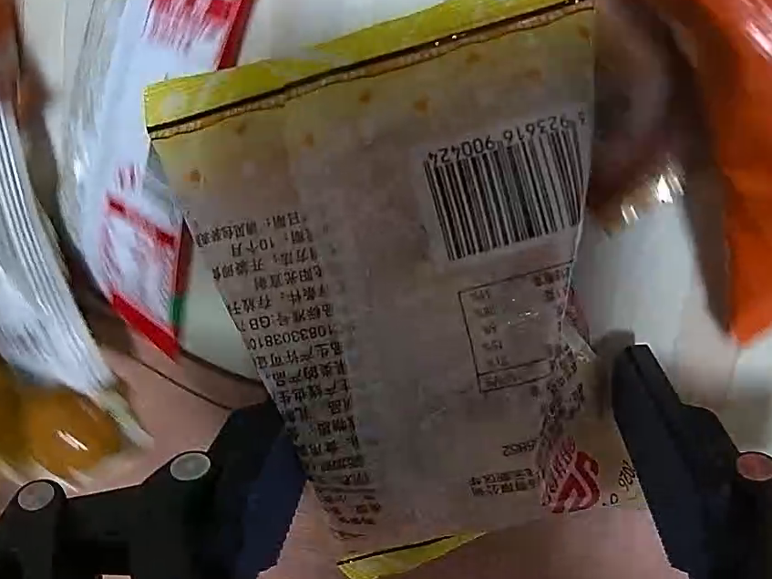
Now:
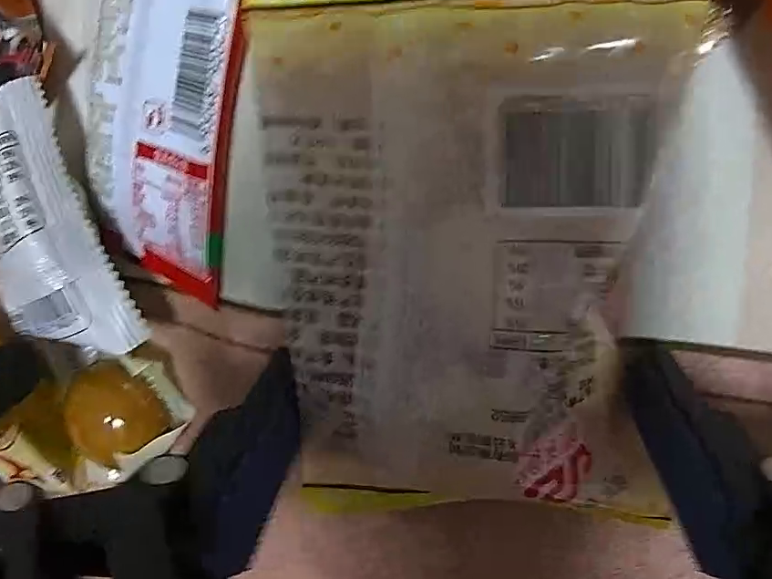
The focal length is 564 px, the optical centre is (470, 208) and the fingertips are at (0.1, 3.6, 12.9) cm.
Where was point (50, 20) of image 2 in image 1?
[30, 49]
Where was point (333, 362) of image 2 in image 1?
[337, 450]
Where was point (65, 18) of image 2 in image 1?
[45, 50]
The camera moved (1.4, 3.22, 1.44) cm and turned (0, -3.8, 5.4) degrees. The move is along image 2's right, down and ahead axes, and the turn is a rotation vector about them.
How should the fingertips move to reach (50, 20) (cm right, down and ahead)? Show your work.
Same point in image 1: (30, 49)
Lens distortion: too large to triangulate
Depth ~ 14.3 cm
Right of the camera ~ -14.2 cm
Down from the camera ~ -6.4 cm
Offset = (right, down, depth) - fingertips = (-14.2, -6.4, 14.3) - (0.1, 3.6, 12.9) = (-14.3, -10.0, 1.4) cm
Is that point where the fingertips would close? no
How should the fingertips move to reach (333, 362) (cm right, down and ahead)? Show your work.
Same point in image 1: (337, 450)
Lens distortion: too large to triangulate
Depth ~ 11.1 cm
Right of the camera ~ -2.8 cm
Down from the camera ~ 3.2 cm
Offset = (right, down, depth) - fingertips = (-2.8, 3.2, 11.1) - (0.1, 3.6, 12.9) = (-2.9, -0.4, -1.8) cm
Is that point where the fingertips would close? maybe
